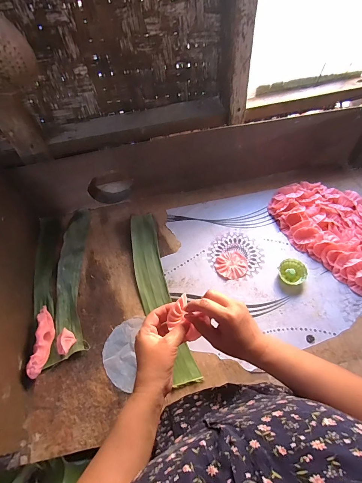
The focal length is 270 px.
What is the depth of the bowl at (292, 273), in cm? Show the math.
Edge pixels: (278, 272), (307, 272)
True size ≈ 6.8 cm
Size in the image = 307 − 278 = 29 px
Distance = focal length × true size ÷ size in the image = 270 × 6.8 ÷ 29 = 63.3 cm
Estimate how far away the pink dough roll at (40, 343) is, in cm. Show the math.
Edge pixels: (45, 305), (30, 379)
True size ≈ 15.6 cm
Size in the image = √((45 − 30)² + (379 − 305)²) = 76 px
Distance = focal length × true size ÷ size in the image = 270 × 15.6 ÷ 76 = 55.4 cm
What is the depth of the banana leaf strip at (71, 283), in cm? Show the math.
Edge pixels: (72, 216), (71, 354)
True size ≈ 33.4 cm
Size in the image = √((72 − 71)² + (354 − 216)²) = 138 px
Distance = focal length × true size ÷ size in the image = 270 × 33.4 ÷ 138 = 65.3 cm
